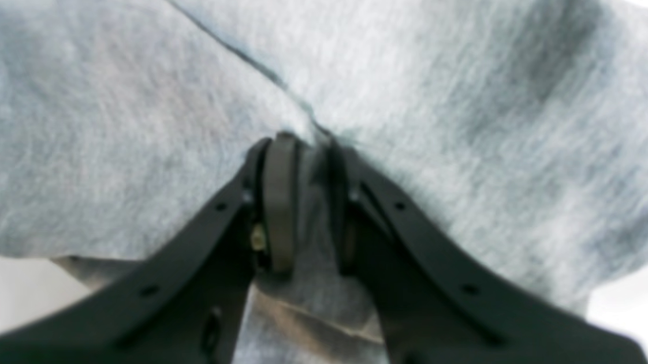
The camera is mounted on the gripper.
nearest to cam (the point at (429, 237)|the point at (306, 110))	the point at (429, 237)
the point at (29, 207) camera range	12.4 centimeters
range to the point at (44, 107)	12.7 centimeters
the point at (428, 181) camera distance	11.0 centimeters
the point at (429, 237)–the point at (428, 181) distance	4.2 centimeters
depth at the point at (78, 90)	12.6 centimeters
